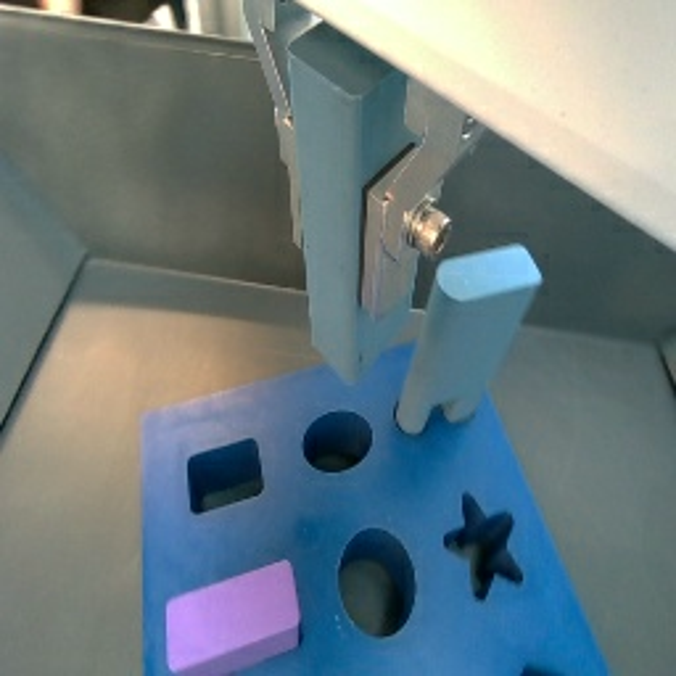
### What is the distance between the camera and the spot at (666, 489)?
The camera is 0.318 meters from the spot at (666, 489).

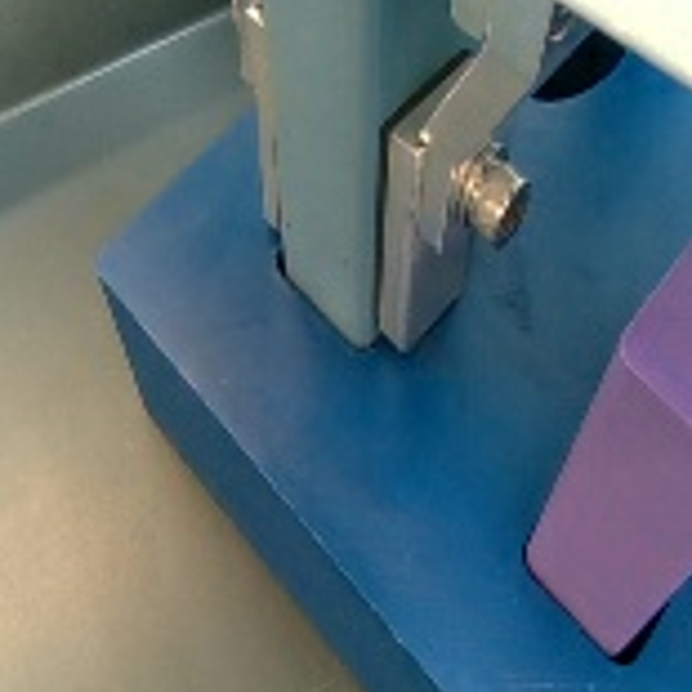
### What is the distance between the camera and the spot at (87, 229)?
The camera is 0.223 meters from the spot at (87, 229).

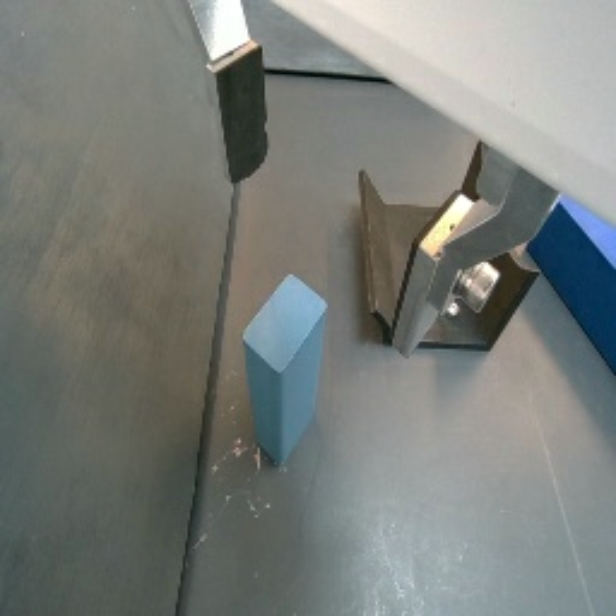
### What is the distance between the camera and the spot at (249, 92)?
The camera is 0.144 meters from the spot at (249, 92).

